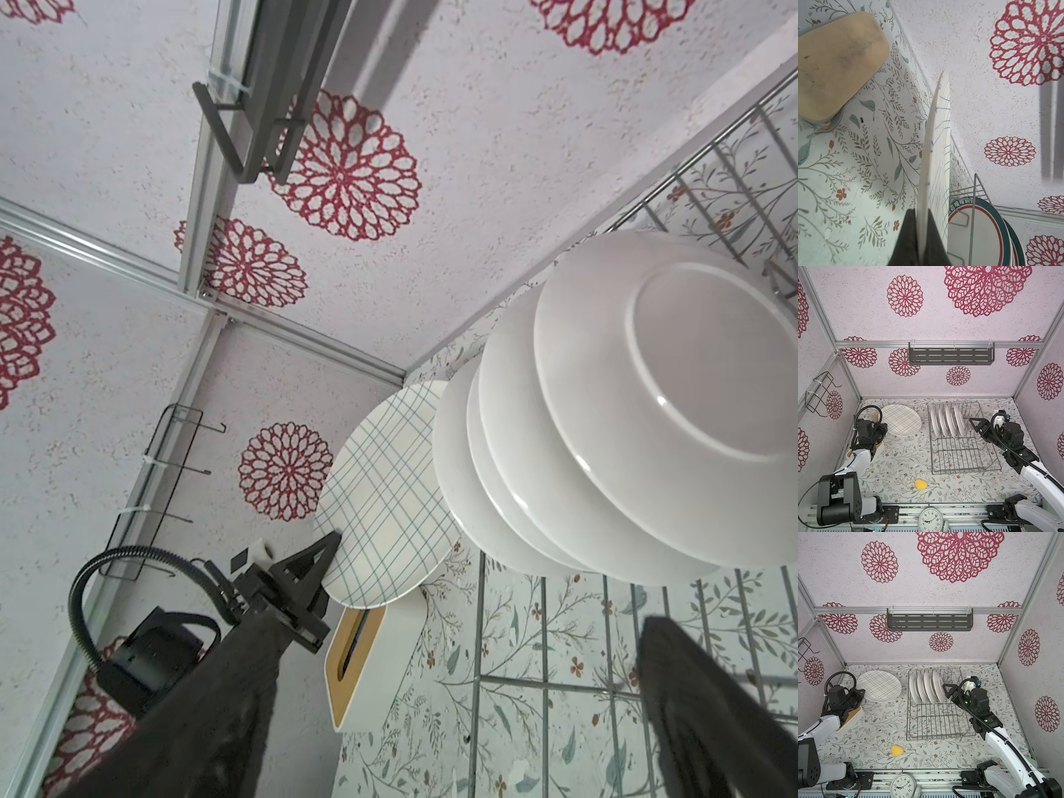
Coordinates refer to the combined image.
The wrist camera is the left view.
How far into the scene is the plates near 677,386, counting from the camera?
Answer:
About 19.9 cm
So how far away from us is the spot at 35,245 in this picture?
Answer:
About 78.3 cm
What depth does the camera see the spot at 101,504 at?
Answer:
About 72.1 cm
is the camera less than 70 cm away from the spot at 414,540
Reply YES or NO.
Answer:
YES
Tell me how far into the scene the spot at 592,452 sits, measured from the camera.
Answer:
About 20.1 cm
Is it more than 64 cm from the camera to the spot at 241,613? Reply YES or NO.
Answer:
NO
